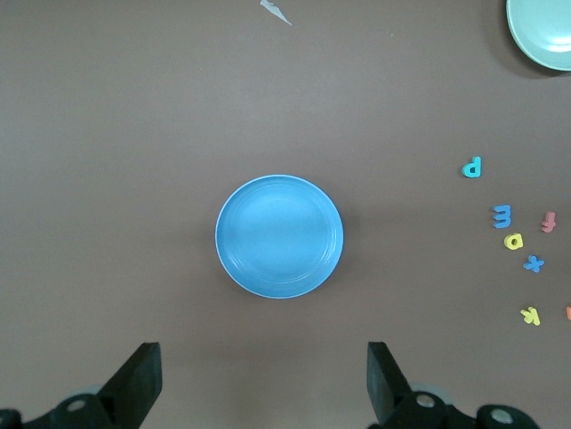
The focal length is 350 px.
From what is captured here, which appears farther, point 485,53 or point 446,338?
point 446,338

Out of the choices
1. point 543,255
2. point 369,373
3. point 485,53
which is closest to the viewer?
point 369,373

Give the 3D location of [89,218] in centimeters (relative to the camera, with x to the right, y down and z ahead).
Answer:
(-31.6, 0.7, 56.3)

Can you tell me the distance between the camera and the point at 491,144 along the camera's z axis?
1.776ft

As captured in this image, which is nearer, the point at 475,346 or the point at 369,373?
the point at 369,373

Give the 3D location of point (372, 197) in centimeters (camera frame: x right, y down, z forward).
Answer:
(13.8, -2.7, 55.6)

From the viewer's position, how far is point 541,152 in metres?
0.54

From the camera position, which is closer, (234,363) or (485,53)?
(485,53)

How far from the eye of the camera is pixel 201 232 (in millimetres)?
566

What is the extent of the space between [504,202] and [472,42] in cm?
25.0

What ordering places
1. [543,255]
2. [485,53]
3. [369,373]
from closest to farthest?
[369,373]
[485,53]
[543,255]

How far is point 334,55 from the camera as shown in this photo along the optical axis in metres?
0.52

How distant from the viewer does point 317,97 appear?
0.53 metres

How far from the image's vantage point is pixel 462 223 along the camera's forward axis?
56.3 cm

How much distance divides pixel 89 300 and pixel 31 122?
0.30 m

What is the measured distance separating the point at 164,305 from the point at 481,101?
0.60 metres

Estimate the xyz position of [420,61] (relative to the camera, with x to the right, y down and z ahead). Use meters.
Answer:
(0.202, -0.228, 0.520)

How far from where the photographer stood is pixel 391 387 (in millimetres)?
114

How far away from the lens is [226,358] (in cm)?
60.6

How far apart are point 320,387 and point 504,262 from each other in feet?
1.25

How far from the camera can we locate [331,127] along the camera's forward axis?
53.7cm

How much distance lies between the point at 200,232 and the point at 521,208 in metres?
0.52

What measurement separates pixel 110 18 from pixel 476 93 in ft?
1.82
